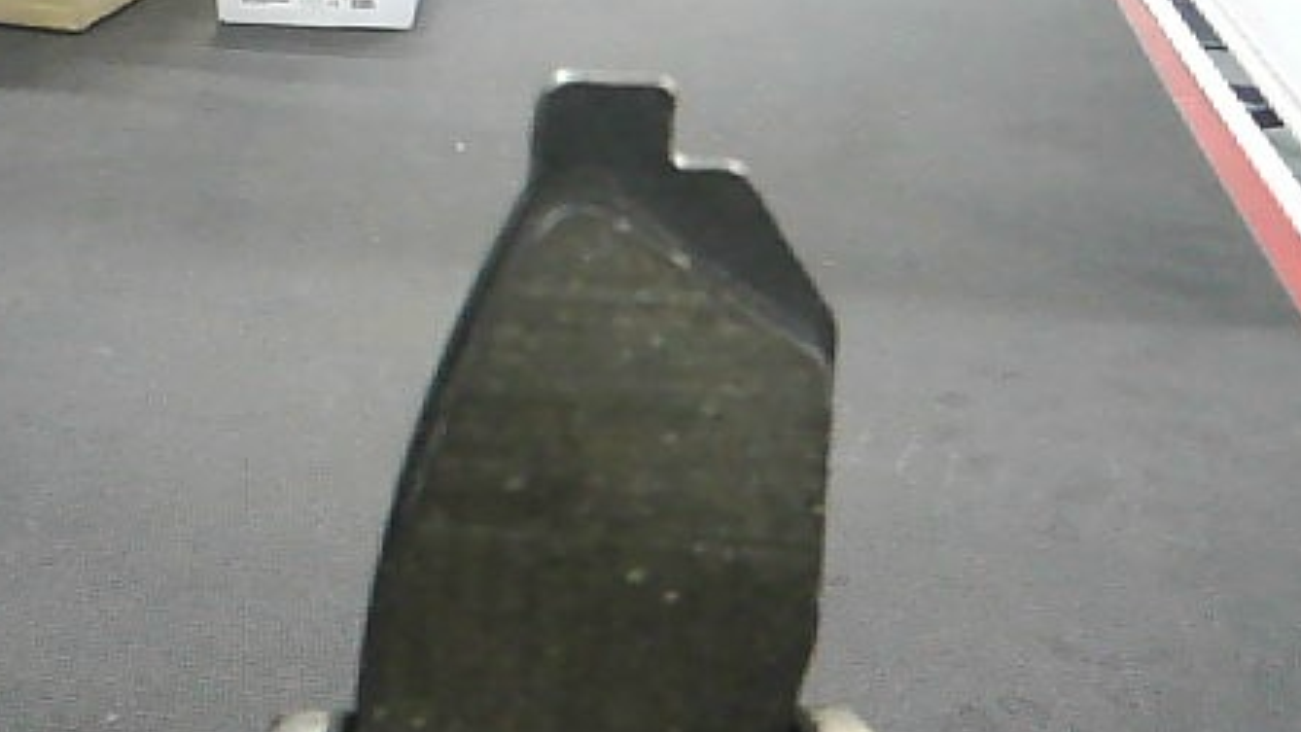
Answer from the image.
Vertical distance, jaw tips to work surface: 23 centimeters
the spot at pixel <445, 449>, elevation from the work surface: 26 centimeters
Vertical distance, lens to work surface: 32 centimeters
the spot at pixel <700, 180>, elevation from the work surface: 28 centimeters
